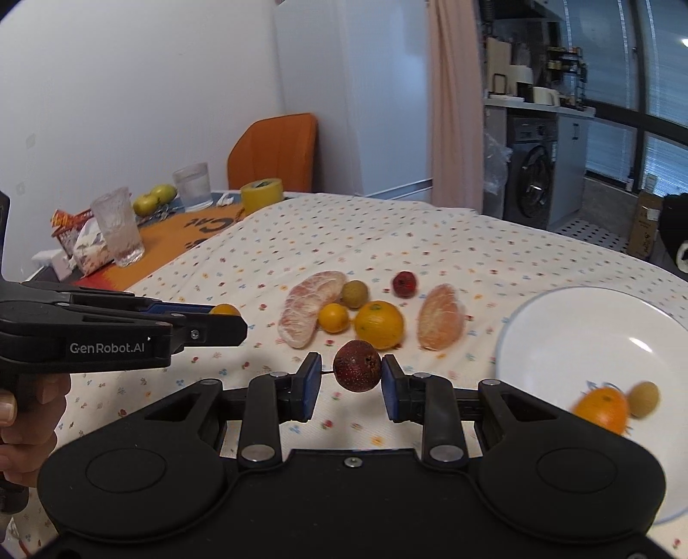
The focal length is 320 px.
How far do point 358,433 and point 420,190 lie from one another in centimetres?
110.1

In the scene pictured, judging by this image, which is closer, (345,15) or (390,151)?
(345,15)

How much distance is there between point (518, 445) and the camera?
0.054 meters

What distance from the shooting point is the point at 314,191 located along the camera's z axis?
124.5 centimetres

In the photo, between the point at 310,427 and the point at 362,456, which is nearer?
the point at 362,456

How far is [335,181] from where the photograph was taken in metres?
1.111

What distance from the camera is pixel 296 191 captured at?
1.059 m

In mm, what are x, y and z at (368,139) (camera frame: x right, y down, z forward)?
(49, -465, 959)

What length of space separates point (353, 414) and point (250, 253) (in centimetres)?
28.8

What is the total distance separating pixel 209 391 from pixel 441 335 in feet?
0.627

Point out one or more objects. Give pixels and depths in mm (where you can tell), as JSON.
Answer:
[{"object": "small orange fruit", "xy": [333, 318], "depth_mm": 263}, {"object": "long peeled pomelo segment", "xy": [310, 308], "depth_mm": 276}, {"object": "white bowl", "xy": [572, 326], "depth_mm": 213}, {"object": "small red fruit", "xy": [404, 284], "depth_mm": 299}, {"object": "brownish round fruit", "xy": [356, 293], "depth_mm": 286}, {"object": "small brownish fruit", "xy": [643, 399]}]

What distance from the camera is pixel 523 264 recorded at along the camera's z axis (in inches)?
13.17

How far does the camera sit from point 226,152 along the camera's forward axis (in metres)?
1.210

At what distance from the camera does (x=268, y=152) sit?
44.99 inches

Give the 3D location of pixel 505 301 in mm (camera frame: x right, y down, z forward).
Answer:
(140, 16, 274)

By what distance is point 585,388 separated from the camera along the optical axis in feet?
0.589

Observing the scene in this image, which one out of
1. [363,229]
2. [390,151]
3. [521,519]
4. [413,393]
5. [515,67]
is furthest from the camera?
[515,67]

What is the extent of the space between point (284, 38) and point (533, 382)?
4.612ft
